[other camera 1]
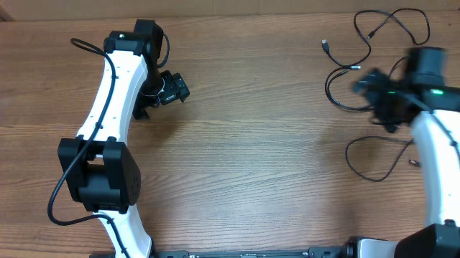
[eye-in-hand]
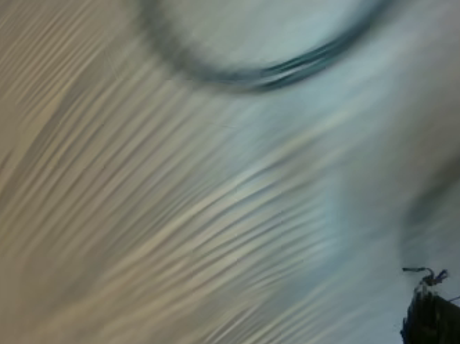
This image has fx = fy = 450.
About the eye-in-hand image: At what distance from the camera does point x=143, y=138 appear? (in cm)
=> 29.2 cm
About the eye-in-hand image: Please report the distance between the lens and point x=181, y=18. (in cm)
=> 27.2 cm
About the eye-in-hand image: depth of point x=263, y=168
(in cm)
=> 27.2 cm
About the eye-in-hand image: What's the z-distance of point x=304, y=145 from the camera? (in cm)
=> 26.3 cm
